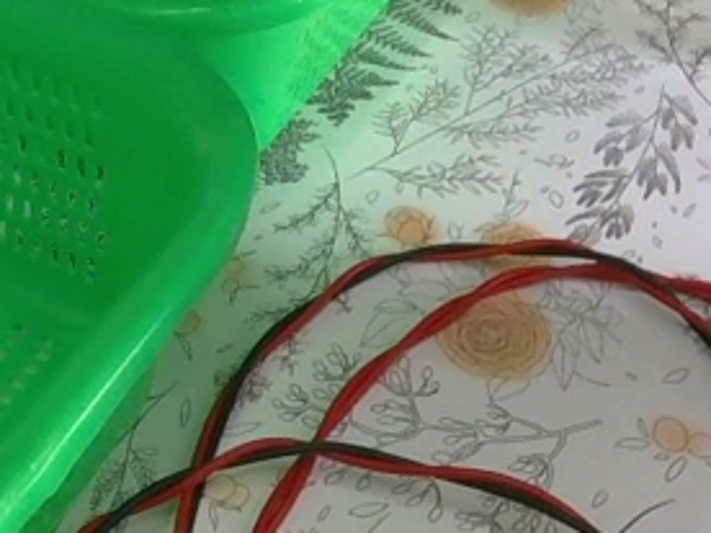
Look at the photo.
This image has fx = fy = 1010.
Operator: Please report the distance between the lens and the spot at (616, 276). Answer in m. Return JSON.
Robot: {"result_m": 0.359}
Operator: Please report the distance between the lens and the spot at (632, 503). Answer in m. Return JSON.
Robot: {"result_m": 0.300}
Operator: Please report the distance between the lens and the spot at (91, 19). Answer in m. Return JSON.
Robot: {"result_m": 0.284}
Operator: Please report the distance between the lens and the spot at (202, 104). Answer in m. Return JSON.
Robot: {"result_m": 0.265}
